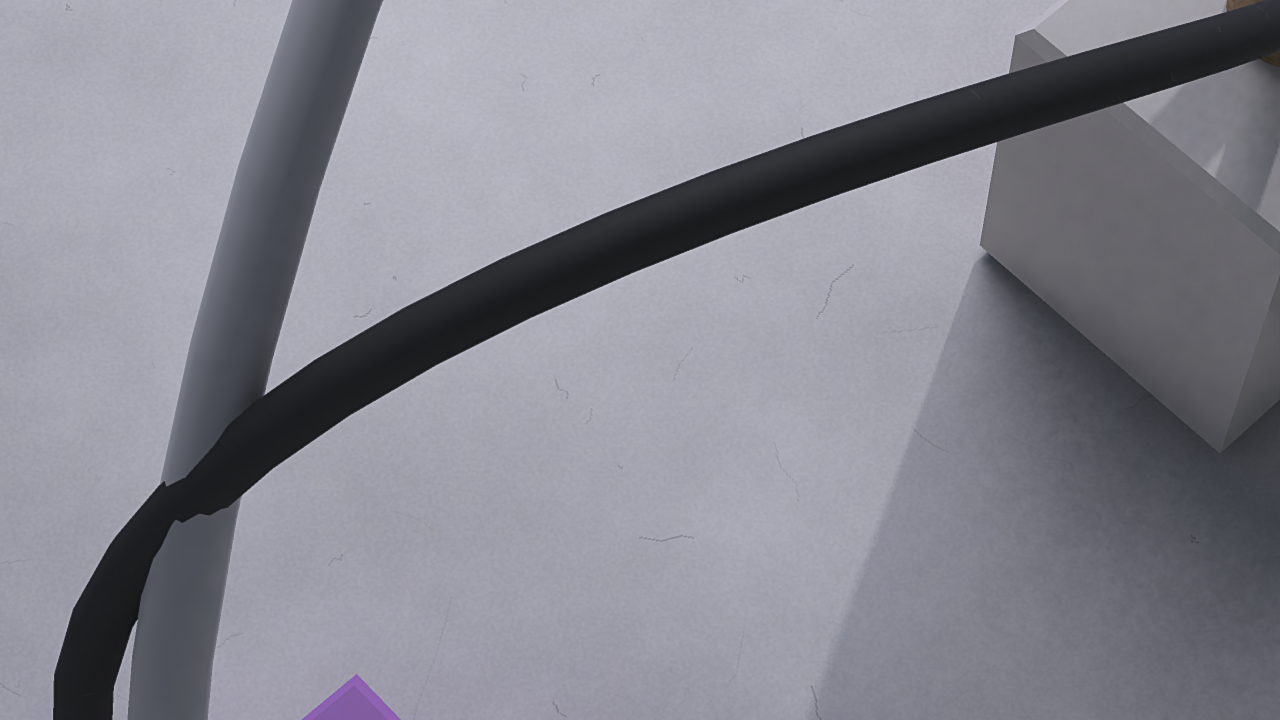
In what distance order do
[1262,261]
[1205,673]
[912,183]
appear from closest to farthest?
1. [1262,261]
2. [1205,673]
3. [912,183]

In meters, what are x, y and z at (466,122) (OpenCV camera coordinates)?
(-0.032, -0.044, 0.594)

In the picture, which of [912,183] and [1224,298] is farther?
[912,183]

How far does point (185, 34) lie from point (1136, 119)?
0.192m

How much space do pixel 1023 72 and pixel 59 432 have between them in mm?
222

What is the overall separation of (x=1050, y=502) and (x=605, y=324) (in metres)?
0.086

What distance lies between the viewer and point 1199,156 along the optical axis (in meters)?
0.506

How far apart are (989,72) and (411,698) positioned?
0.541 feet

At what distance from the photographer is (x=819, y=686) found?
1.766 feet

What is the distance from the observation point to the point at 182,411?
38.8 cm

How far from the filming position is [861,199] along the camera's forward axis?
0.586m

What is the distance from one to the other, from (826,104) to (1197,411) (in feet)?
0.309

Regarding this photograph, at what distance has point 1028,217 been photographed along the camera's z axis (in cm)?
55.7

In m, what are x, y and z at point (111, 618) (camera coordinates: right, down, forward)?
(-0.067, 0.033, 0.402)

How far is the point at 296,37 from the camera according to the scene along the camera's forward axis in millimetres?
376

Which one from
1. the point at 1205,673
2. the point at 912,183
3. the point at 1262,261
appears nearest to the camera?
the point at 1262,261

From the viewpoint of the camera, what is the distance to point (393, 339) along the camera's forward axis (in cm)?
37.9

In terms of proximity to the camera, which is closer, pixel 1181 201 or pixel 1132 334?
pixel 1181 201

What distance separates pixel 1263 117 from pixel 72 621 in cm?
21.4

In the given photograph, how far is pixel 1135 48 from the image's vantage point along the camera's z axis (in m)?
0.425

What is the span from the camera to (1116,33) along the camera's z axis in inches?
20.40

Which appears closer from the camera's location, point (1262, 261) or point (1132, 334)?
point (1262, 261)

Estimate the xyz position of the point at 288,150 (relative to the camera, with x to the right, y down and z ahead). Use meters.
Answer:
(-0.042, -0.025, 0.378)
